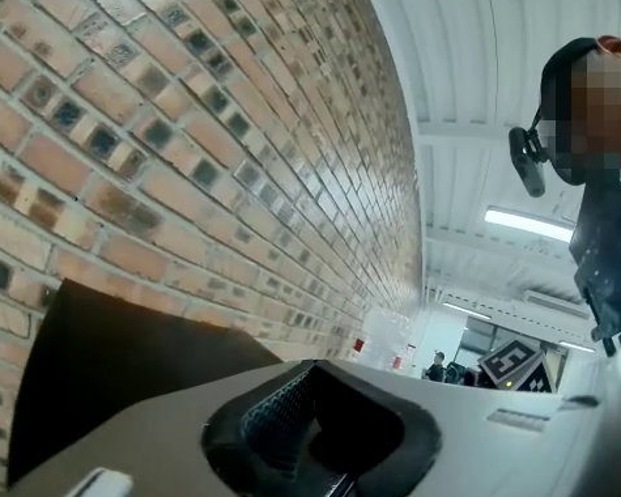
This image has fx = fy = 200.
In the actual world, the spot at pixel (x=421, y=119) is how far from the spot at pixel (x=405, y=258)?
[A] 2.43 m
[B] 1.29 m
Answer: B
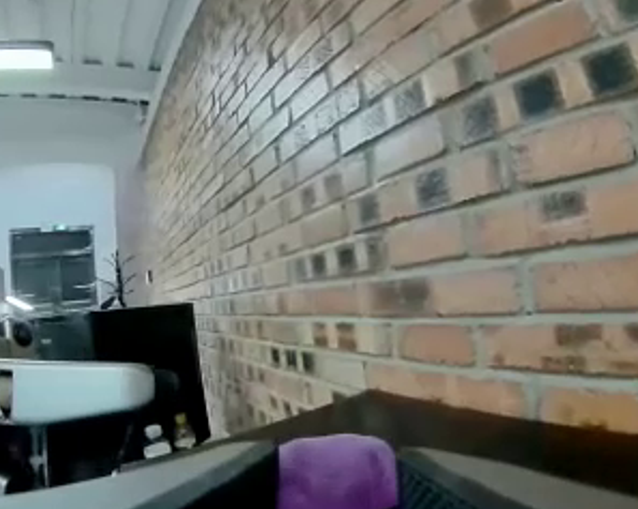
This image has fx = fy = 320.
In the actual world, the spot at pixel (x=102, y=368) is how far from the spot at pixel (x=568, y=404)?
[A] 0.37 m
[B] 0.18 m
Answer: A
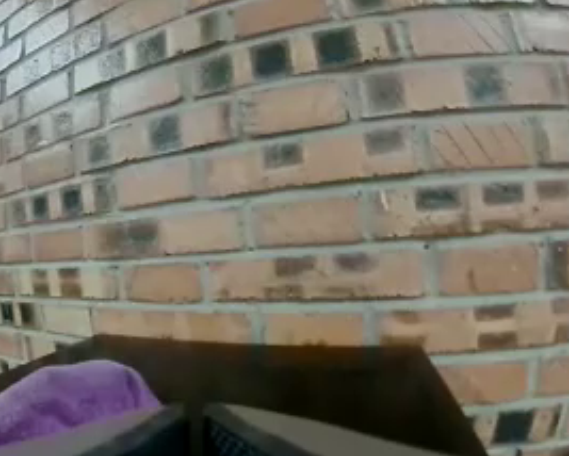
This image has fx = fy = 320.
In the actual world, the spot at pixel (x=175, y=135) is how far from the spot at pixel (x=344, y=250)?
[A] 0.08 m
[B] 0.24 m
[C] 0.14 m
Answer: B
